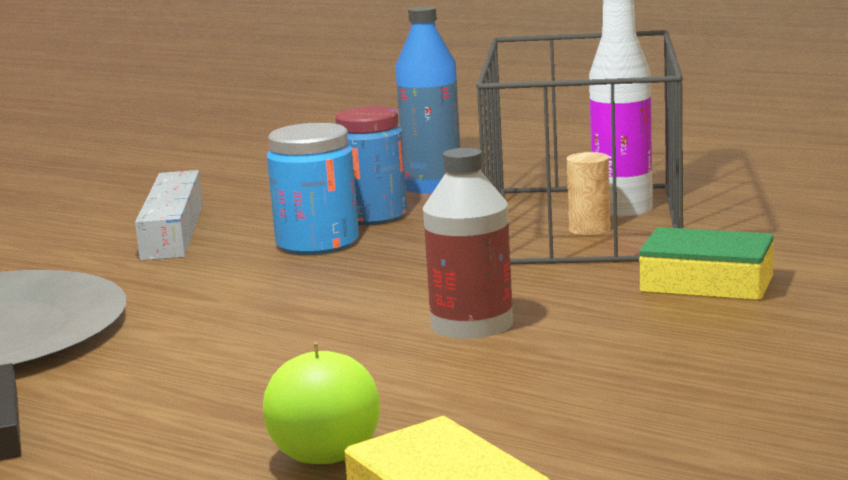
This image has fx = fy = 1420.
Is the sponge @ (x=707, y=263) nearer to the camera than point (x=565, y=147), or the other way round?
the sponge @ (x=707, y=263)
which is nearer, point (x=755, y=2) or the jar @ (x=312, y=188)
the jar @ (x=312, y=188)
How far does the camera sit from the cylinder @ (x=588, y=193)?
1.35 m
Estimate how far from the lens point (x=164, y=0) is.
3.22 m
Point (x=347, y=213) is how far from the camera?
1.35 m
